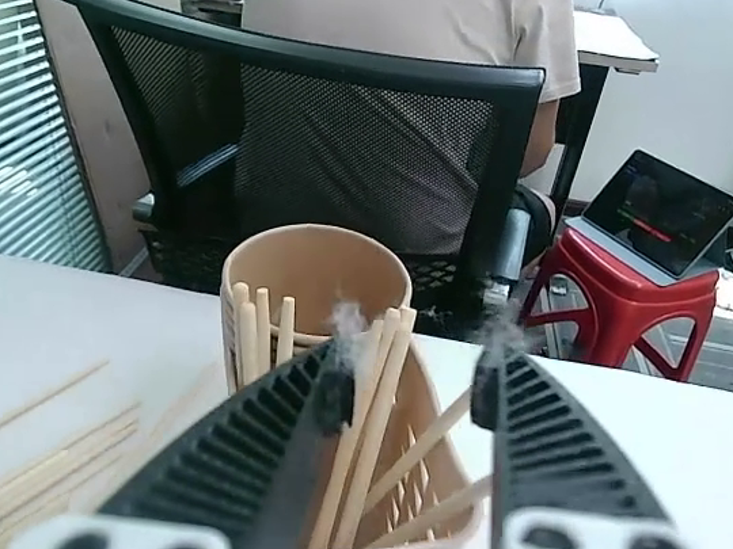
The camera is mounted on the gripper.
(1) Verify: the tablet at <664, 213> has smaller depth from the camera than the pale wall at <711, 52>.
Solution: Yes.
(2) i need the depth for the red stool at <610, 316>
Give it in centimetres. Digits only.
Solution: 114.4
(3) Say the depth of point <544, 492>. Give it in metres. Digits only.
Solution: 0.087
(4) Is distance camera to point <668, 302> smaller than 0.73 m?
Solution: No.
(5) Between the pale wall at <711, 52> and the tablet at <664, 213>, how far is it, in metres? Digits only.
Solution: 0.793
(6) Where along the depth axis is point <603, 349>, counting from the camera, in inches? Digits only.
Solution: 46.6
